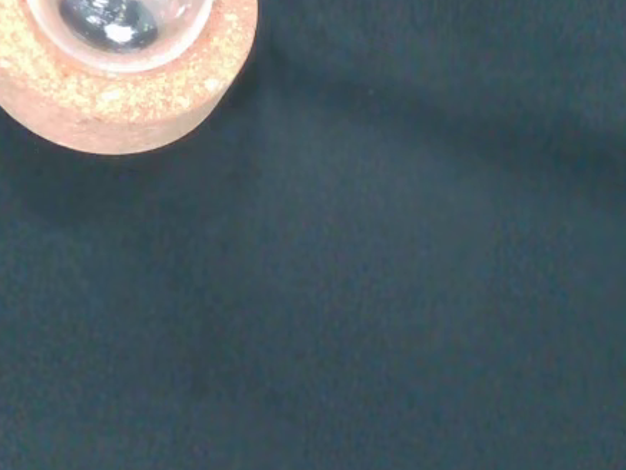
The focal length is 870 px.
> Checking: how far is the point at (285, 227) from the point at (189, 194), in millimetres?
31 millimetres
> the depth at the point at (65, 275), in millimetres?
240 millimetres
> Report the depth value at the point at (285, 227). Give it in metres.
0.266 metres
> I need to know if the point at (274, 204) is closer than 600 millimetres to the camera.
yes
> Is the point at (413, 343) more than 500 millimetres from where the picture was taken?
no
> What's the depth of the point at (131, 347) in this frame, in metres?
0.242 metres
